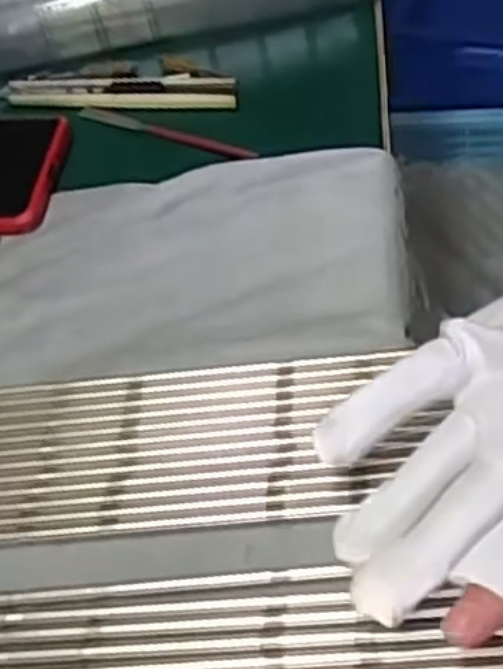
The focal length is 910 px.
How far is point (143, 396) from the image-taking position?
36.2 centimetres

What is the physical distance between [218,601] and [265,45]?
12.67 inches

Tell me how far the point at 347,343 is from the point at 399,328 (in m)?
0.024

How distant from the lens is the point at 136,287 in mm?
399

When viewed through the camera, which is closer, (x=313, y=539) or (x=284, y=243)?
(x=313, y=539)

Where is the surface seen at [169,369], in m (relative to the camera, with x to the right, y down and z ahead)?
(-0.032, 0.014, 0.369)

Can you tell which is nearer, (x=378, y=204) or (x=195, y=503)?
(x=195, y=503)

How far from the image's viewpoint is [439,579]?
267mm

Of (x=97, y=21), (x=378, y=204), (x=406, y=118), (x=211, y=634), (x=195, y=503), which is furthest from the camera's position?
(x=406, y=118)

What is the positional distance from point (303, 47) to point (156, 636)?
342mm

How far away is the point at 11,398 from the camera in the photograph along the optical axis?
372 mm

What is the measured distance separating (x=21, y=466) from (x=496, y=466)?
18.0 centimetres

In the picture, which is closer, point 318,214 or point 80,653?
point 80,653

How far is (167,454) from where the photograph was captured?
0.346m

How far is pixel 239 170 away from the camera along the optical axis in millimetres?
425

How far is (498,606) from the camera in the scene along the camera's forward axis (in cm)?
25.7

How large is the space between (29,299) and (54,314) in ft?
0.050

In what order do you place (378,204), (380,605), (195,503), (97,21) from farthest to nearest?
(97,21) → (378,204) → (195,503) → (380,605)

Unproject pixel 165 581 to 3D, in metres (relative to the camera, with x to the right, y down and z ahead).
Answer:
(-0.029, 0.085, 0.312)

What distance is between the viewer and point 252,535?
31.9 centimetres

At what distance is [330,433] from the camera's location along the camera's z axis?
0.305 meters

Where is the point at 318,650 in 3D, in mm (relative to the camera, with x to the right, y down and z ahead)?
(22, 102, 287)

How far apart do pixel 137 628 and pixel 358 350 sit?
13.5 cm
